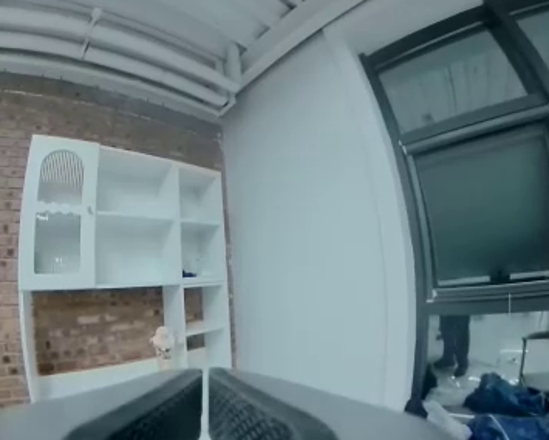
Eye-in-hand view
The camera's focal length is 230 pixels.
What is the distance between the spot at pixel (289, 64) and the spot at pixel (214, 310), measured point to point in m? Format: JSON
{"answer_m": 1.68}
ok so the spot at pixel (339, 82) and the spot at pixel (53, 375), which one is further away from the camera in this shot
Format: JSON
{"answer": "spot at pixel (339, 82)"}
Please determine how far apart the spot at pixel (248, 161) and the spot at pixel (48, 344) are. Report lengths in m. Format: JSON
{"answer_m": 1.69}
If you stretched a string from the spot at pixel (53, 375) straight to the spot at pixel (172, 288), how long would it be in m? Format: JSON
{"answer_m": 0.76}
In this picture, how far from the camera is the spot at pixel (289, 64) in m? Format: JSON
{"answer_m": 1.54}
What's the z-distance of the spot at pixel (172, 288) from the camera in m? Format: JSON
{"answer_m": 1.07}
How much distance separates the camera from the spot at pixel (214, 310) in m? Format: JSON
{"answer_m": 1.25}
